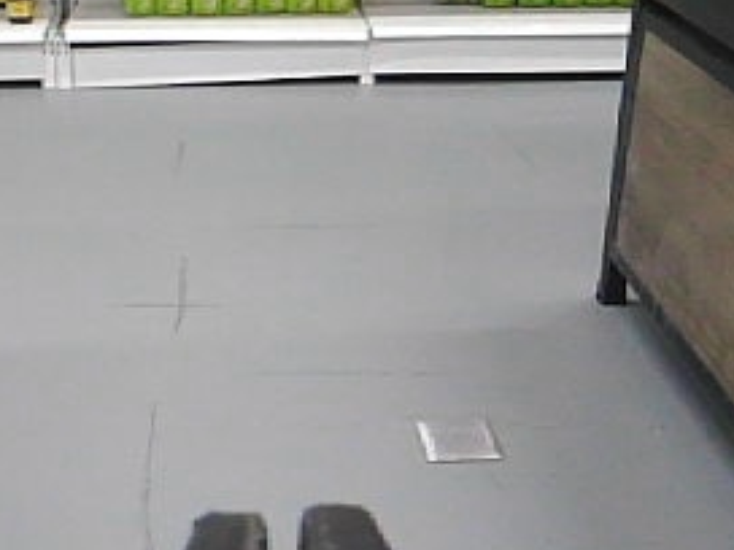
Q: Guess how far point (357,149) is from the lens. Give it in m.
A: It's about 3.39 metres away.
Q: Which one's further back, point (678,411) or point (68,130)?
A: I think point (68,130).
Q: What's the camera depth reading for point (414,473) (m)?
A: 1.96 metres from the camera.
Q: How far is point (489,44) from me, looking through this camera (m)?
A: That's 3.97 metres.
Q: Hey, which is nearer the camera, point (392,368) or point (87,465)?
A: It's point (87,465).
